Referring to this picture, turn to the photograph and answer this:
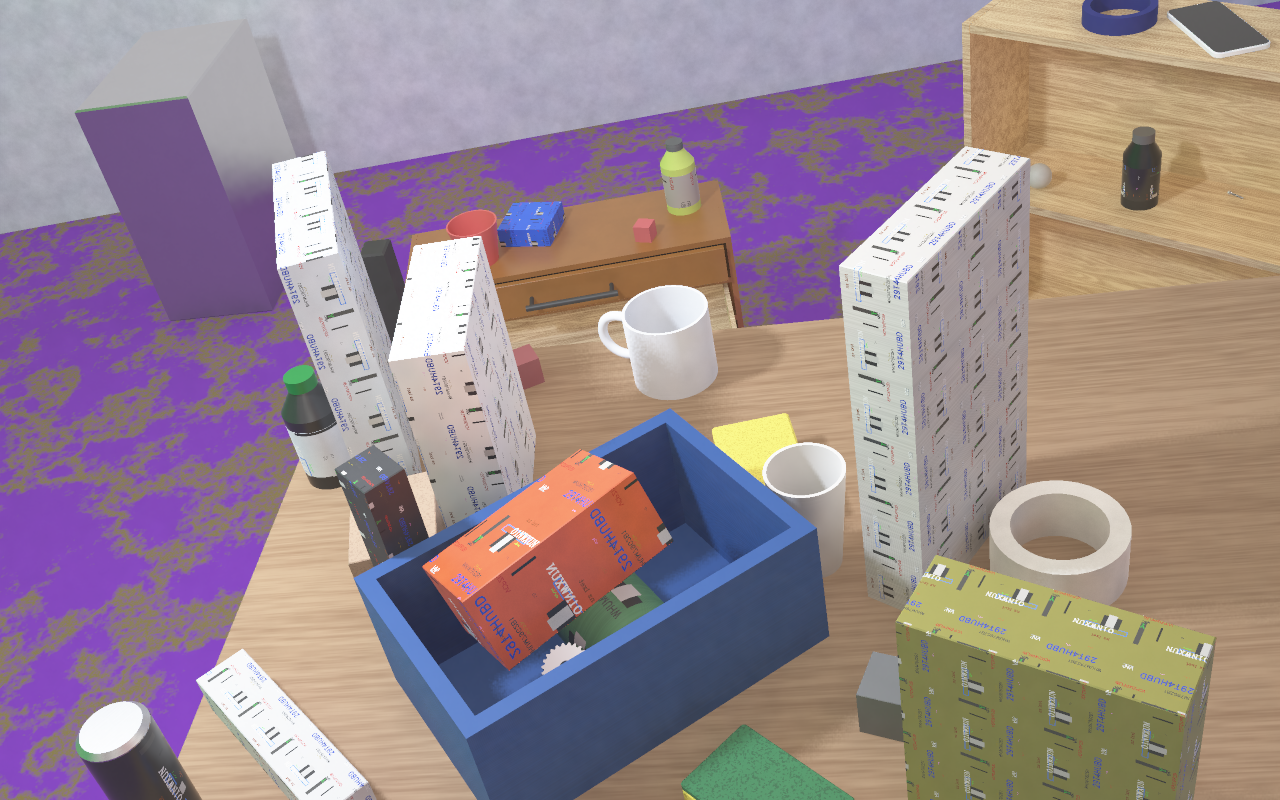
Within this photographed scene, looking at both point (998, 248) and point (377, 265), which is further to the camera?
point (377, 265)

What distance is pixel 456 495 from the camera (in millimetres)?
1153

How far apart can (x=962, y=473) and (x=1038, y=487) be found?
95 millimetres

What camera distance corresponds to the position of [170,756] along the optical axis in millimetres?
967

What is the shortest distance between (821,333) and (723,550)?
339 mm

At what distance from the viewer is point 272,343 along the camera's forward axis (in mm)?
3054

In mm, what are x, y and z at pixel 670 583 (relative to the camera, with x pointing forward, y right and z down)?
(1145, 26, 157)

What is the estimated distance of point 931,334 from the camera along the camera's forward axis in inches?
36.45

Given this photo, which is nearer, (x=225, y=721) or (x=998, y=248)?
(x=998, y=248)

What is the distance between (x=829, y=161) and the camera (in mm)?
3293

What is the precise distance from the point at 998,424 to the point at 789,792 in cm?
34.4

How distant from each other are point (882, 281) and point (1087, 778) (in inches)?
13.13

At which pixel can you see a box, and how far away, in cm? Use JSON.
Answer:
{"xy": [939, 367], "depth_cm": 95.2}

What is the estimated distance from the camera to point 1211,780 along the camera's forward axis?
916 millimetres

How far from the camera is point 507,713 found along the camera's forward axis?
0.91 m

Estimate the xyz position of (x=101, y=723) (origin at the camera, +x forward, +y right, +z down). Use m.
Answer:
(0.945, -0.381, 0.229)

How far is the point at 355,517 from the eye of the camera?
3.510 ft

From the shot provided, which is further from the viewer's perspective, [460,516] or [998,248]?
[460,516]
